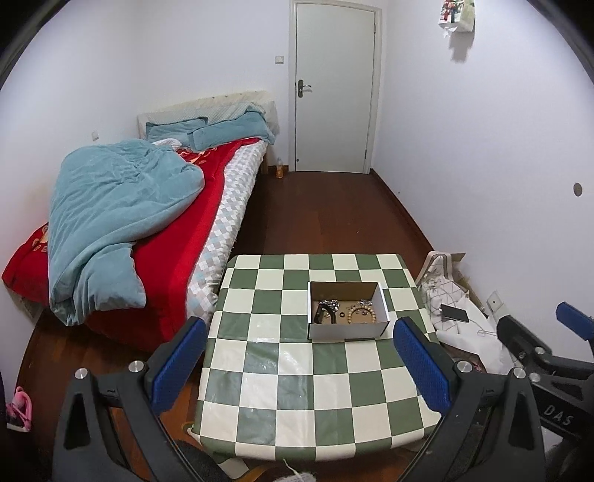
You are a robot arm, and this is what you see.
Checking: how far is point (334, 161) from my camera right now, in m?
The camera sees point (334, 161) at a depth of 2.36 m.
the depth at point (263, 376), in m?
Relative to the camera, point (263, 376) sits at a depth of 0.42 m.
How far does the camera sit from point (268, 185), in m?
From the look of it, point (268, 185) is 2.15 m from the camera.
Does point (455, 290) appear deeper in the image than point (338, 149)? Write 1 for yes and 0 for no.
0
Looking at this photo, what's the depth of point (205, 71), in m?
The camera sees point (205, 71) at a depth of 1.60 m.
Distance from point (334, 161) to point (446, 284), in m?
A straight line from point (446, 284) to point (334, 161) would be 1.87 m long.
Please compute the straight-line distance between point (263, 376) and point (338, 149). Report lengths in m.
The distance separating point (263, 376) and point (338, 149) is roughly 2.35 m.
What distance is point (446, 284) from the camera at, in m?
From the viewpoint of this photo, point (446, 284) is 0.93 m away.
